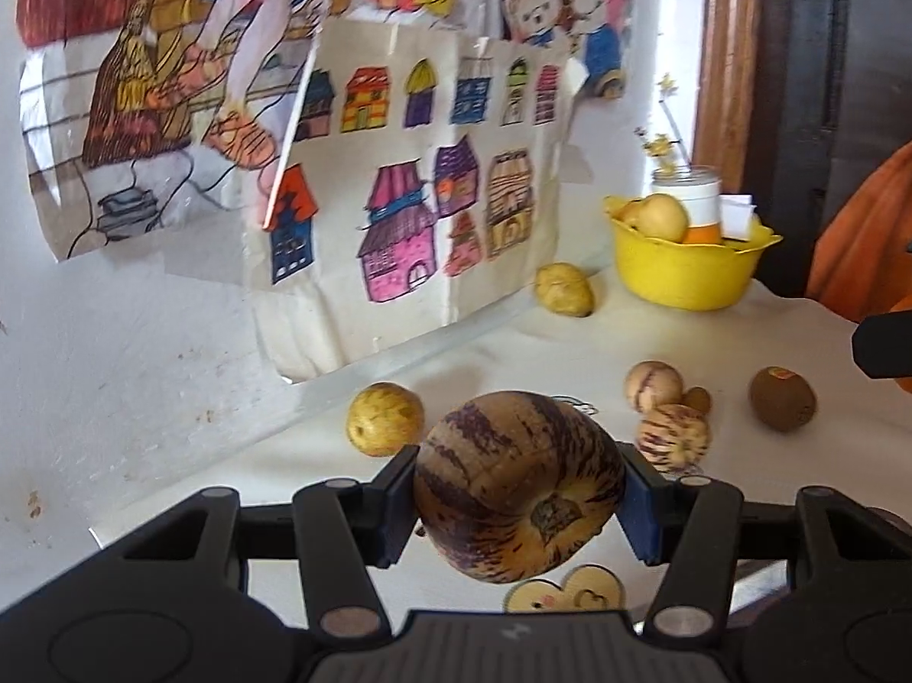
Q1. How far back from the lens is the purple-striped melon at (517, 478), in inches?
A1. 5 in.

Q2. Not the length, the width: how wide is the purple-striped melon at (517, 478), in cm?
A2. 5 cm.

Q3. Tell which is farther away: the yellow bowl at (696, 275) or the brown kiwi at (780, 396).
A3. The yellow bowl.

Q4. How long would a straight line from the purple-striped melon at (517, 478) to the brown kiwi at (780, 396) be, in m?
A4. 0.39 m.

